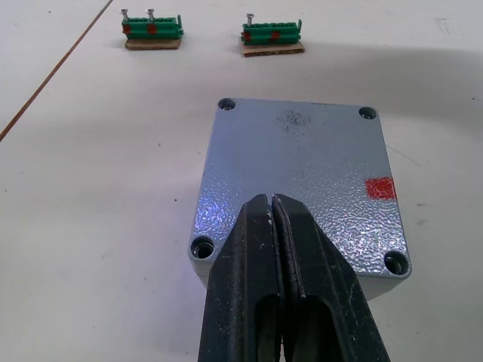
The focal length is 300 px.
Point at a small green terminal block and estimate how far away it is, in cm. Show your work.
Pixel: (136, 28)
Endpoints: (121, 24), (181, 24)
Span in the image = 181 - 121 = 60 px
True span: about 4.7 cm
Depth = focal length * true span / span in the image = 300 * 4.7 / 60 = 23.5 cm
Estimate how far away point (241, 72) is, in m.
0.23
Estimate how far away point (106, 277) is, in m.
0.14
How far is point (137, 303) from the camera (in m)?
0.14
